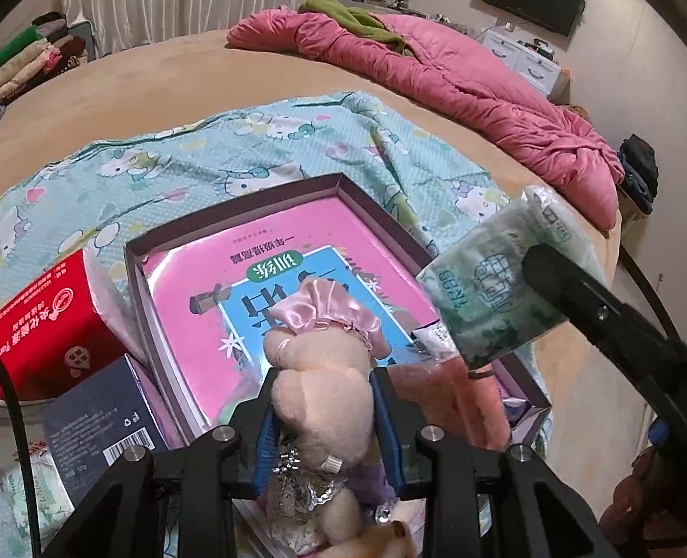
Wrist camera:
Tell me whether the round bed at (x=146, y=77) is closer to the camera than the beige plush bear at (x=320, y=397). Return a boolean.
false
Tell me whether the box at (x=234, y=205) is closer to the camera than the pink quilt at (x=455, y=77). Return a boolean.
true
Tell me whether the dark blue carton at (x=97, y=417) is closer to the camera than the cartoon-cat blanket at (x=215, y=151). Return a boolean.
true
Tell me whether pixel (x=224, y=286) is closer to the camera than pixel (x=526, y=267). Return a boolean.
false
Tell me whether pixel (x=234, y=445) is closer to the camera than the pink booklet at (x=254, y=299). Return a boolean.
true
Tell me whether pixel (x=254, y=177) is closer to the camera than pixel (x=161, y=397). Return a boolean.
false
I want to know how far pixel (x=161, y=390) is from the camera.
14.2 cm
